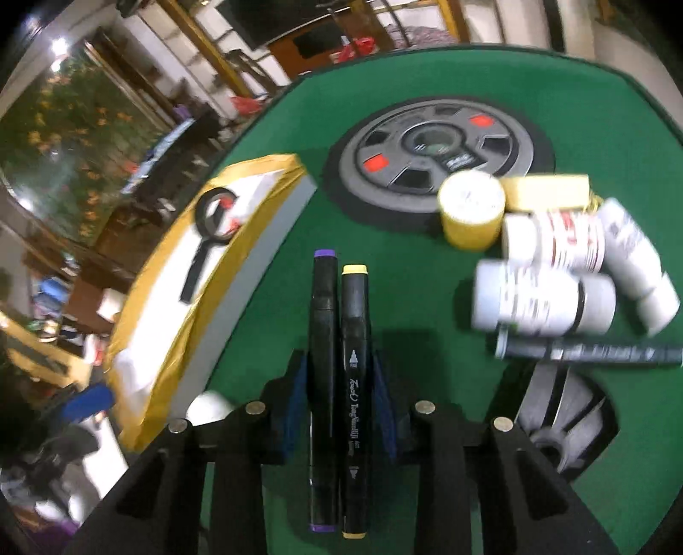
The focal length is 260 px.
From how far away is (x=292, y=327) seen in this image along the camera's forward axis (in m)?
0.172

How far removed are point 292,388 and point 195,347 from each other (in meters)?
0.116

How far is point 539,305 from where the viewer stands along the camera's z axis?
87 mm

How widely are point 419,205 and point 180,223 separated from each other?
0.292 m

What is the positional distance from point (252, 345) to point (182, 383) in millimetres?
63

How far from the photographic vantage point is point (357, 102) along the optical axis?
309 millimetres

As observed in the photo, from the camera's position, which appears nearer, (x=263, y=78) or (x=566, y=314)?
(x=566, y=314)

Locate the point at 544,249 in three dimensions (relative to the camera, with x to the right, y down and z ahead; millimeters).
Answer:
(96, -17, 96)

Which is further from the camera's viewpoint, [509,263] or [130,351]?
[130,351]

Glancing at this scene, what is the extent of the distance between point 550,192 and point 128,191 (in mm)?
1976

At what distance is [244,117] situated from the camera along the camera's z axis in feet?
6.945

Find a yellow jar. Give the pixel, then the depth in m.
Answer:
(469, 209), 0.119 m

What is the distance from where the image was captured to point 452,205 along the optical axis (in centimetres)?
12.4

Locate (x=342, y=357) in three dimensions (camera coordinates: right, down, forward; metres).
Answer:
(0.001, 0.030, 0.108)

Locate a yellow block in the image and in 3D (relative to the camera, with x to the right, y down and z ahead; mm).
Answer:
[546, 192], at (106, -48, 98)

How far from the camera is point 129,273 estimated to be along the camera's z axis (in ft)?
4.783

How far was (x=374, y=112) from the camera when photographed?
270mm

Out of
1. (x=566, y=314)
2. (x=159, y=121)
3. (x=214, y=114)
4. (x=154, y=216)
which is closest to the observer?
(x=566, y=314)

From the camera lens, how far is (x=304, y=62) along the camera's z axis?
1.708m
